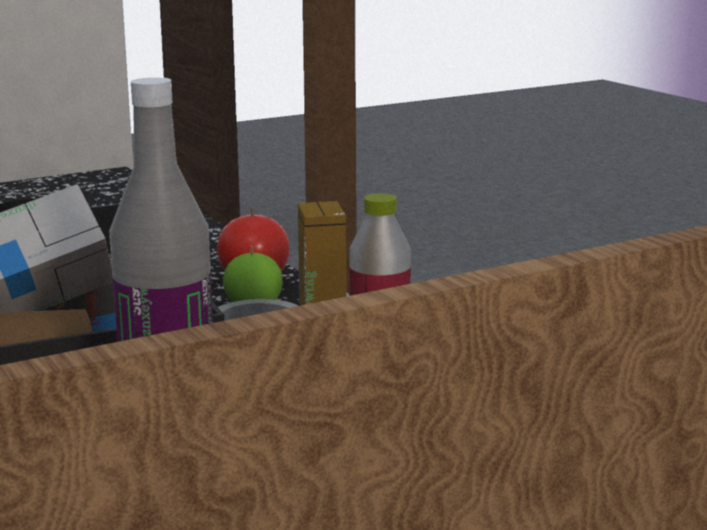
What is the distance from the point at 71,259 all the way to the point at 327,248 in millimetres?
243

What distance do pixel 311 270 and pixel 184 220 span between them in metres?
0.162

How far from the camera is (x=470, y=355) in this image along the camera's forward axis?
2.344ft

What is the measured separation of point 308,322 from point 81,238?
50.9cm

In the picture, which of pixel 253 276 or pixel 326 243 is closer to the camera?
pixel 326 243

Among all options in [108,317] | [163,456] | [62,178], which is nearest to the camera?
[163,456]

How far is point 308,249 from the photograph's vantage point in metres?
1.038

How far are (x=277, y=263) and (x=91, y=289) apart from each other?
0.849 ft

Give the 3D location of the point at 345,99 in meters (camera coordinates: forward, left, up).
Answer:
(2.837, 0.020, 0.386)

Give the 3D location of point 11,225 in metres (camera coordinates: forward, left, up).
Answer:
(1.112, 0.313, 0.036)

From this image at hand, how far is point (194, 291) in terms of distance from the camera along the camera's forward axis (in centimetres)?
93.2

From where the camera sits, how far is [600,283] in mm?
751

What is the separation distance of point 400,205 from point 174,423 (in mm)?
4052

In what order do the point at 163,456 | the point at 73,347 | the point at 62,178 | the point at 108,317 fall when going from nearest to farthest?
the point at 163,456 → the point at 73,347 → the point at 108,317 → the point at 62,178

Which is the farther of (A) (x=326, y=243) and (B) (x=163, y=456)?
(A) (x=326, y=243)

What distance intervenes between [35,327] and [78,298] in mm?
145

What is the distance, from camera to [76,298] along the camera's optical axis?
120.7 cm

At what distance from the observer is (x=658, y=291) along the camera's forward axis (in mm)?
779

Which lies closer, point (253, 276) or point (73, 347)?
point (73, 347)

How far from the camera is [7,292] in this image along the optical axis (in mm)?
1098

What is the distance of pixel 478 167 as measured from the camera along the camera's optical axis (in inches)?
205.64

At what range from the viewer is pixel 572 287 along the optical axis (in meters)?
0.740

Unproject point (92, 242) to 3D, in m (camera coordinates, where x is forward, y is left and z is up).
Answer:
(1.104, 0.237, 0.020)
